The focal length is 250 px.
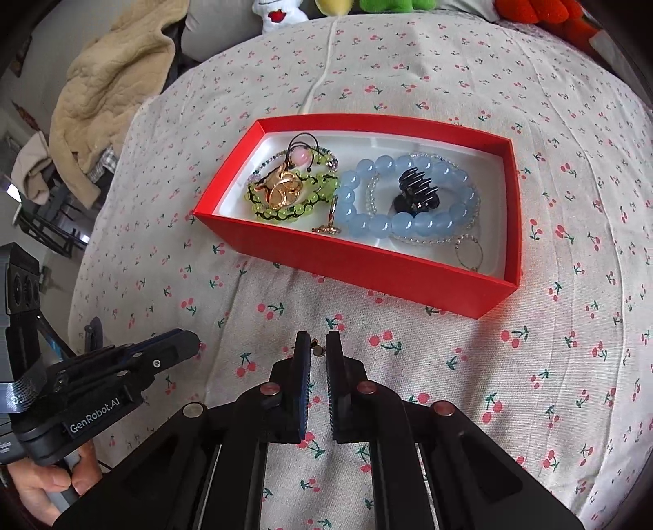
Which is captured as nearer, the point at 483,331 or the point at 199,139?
the point at 483,331

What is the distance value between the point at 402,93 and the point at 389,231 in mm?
178

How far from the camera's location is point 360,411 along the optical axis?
0.071m

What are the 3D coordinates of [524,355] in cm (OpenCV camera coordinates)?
(11.5, 4.5, 10.2)

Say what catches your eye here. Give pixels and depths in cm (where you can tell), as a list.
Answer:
- red box [367, 272]: 12.6 cm
- stud [316, 346]

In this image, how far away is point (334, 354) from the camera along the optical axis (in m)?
0.100

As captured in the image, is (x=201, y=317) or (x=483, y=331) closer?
(x=483, y=331)

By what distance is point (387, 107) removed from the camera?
0.193 m

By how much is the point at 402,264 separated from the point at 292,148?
114 mm

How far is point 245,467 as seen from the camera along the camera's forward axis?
0.148 ft

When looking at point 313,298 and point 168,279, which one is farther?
point 168,279

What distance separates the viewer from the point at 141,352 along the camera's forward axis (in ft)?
0.389

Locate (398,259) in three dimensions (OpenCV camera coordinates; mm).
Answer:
(31, -7, 97)

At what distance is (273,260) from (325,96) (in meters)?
0.193

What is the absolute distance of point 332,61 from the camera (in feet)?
0.829

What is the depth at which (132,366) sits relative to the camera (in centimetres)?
10.6

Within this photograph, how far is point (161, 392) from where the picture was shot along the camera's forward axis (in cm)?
16.3

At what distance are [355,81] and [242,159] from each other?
16.8cm
